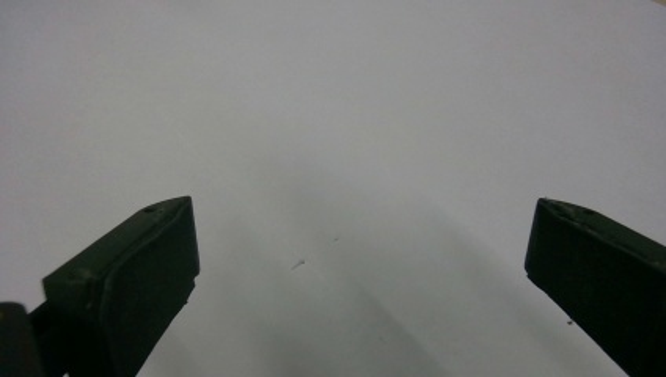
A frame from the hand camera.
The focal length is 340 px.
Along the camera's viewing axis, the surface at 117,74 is 185 millimeters out.
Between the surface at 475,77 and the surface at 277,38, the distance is 128 millimeters.
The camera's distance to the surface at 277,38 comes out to 217 millimeters.
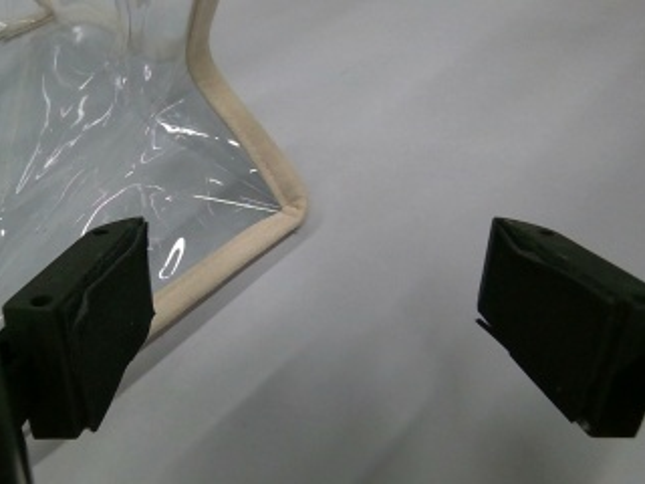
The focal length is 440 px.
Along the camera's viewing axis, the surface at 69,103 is 212 millimeters out.
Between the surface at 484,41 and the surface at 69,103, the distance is 218 millimeters.
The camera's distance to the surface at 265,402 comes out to 124 millimeters.
